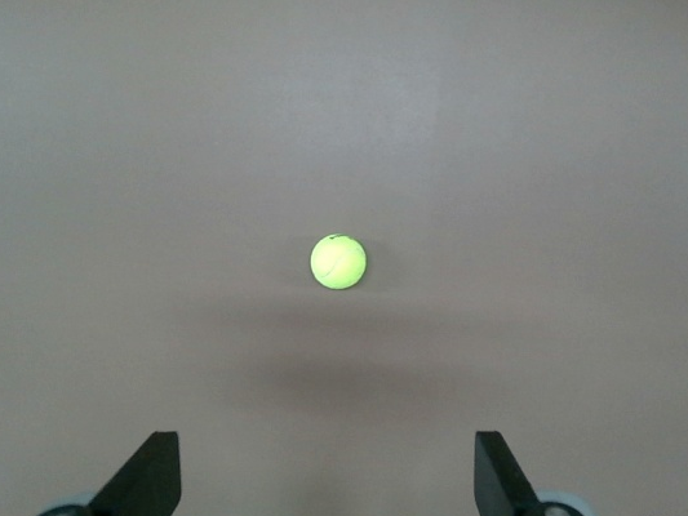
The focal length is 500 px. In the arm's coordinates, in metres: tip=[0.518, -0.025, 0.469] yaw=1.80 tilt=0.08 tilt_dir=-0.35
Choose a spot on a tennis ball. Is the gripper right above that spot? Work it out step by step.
Tennis ball: pixel (337, 257)
Going straight down, the gripper lands at: (368, 241)
Gap right in the image ≈ -0.036 m
Gap up in the image ≈ -0.013 m
Image right, in the arm's axes = (cos(yaw), sin(yaw)) = (cos(1.80), sin(1.80)) = (-0.227, 0.974)
Image up, in the arm's axes = (-sin(yaw), cos(yaw)) = (-0.974, -0.227)
Move = gap right × image right + gap up × image up = -0.036 × (-0.227, 0.974) + (-0.013) × (-0.974, -0.227) = (0.021, -0.032) m
New position = tip + move = (0.518, -0.025) + (0.021, -0.032) = (0.539, -0.057) m
Distance to move = √(0.021² + (-0.032)²) = 0.038 m
Lined up (within 0.02 m)? 0.038 ≥ 0.02, so no
